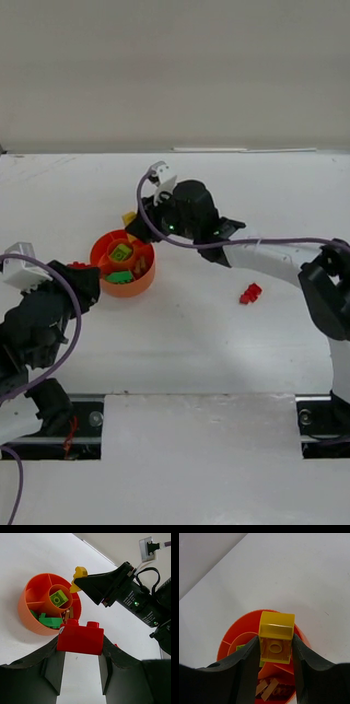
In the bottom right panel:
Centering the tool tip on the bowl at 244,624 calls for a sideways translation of 6 cm left.
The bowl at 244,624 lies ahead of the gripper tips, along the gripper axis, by 7 cm.
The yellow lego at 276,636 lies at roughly 12 cm from the camera.
